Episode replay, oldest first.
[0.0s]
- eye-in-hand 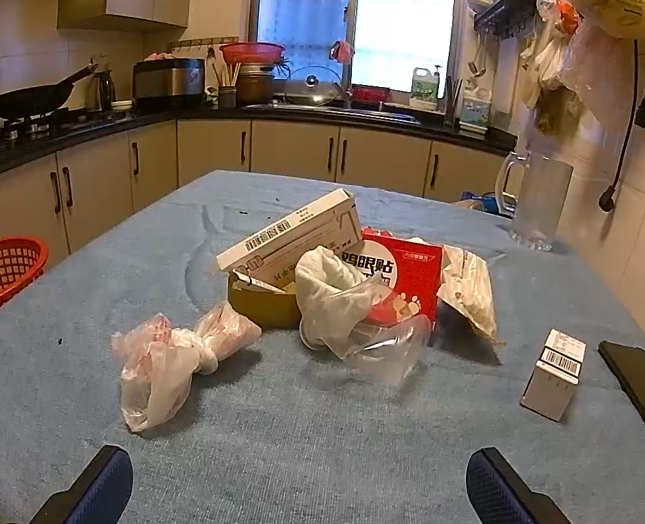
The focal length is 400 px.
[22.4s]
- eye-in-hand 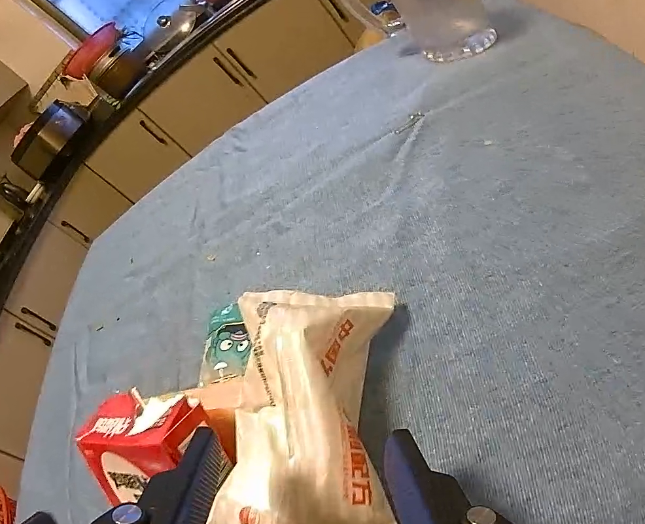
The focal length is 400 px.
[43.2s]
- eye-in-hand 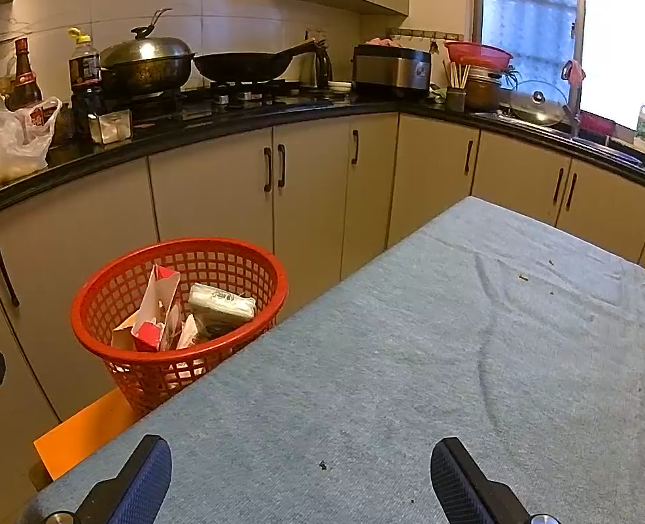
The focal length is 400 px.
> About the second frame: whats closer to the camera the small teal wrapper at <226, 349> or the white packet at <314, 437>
white packet
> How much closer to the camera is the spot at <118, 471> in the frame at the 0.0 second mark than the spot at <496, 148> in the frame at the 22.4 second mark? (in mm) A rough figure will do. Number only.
146
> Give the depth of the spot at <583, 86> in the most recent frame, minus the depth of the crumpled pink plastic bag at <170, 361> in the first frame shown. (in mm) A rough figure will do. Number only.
1350
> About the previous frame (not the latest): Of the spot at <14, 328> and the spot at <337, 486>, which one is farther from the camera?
spot at <14, 328>
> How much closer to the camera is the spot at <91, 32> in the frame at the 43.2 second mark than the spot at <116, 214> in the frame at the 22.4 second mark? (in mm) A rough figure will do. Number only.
503
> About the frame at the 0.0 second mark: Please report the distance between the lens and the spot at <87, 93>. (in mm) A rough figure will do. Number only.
1612
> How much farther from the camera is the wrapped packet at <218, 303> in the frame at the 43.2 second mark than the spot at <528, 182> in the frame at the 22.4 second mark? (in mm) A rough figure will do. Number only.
104
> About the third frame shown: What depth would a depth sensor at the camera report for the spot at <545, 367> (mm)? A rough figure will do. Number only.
286
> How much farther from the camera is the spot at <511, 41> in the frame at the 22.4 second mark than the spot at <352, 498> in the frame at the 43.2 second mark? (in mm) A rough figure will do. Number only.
114
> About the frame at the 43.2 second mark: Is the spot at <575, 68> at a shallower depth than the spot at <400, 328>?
No.
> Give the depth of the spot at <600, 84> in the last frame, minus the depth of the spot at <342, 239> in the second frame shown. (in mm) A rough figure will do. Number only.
1233
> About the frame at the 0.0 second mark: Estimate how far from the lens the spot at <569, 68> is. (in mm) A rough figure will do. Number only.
667
